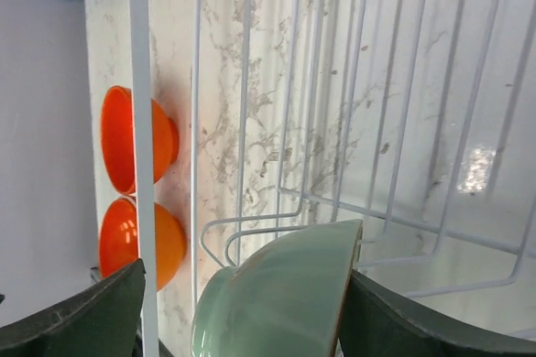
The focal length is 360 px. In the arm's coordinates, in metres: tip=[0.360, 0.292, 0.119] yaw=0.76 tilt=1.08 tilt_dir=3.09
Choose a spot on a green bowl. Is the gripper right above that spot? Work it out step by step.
Green bowl: pixel (268, 316)
Going straight down, the gripper lands at: (236, 270)
Gap right in the image ≈ 0.033 m
Gap up in the image ≈ -0.006 m
Image right, in the arm's axes = (cos(yaw), sin(yaw)) = (cos(0.76), sin(0.76)) = (0.725, 0.689)
Image up, in the arm's axes = (-sin(yaw), cos(yaw)) = (-0.689, 0.725)
Move = gap right × image right + gap up × image up = 0.033 × (0.725, 0.689) + (-0.006) × (-0.689, 0.725) = (0.028, 0.018) m
New position = tip + move = (0.360, 0.292) + (0.028, 0.018) = (0.388, 0.310) m
Length of the move = √(0.028² + 0.018²) = 0.033 m
Lined up (within 0.02 m)? 0.033 ≥ 0.02, so no
